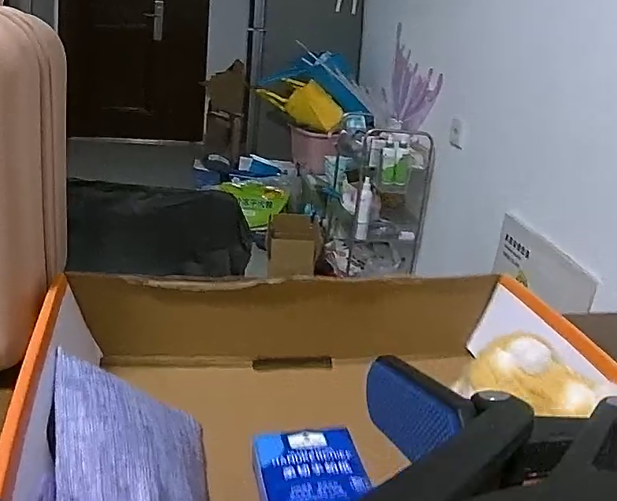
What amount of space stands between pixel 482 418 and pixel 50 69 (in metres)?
0.33

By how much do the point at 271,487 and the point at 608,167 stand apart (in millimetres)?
1052

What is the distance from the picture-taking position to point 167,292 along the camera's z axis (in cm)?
37.0

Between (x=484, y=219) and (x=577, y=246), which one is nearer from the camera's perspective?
(x=577, y=246)

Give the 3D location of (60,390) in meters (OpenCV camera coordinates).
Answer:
(-0.118, 0.070, 0.262)

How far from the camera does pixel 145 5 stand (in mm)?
4043

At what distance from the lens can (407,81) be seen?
216.9 cm

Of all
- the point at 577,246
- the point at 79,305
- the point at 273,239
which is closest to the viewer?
the point at 79,305

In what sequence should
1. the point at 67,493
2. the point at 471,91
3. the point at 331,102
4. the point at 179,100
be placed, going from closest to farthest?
the point at 67,493
the point at 471,91
the point at 331,102
the point at 179,100

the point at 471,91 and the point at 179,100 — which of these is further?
the point at 179,100

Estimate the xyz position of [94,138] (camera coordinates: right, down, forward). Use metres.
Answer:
(-1.664, -0.884, 4.333)

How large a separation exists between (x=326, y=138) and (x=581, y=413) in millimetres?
2217

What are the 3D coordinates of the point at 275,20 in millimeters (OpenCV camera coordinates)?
(-130, -1088, 2655)

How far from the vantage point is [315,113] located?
7.967ft

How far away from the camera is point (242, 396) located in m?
0.37

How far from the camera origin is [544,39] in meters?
1.26

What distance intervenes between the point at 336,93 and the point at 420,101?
459 millimetres

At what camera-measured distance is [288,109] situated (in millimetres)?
2520

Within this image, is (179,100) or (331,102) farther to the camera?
(179,100)

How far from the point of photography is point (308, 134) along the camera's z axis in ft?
8.24

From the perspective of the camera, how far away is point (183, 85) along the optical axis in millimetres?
4340

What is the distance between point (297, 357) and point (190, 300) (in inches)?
3.56

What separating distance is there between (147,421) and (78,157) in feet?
12.67
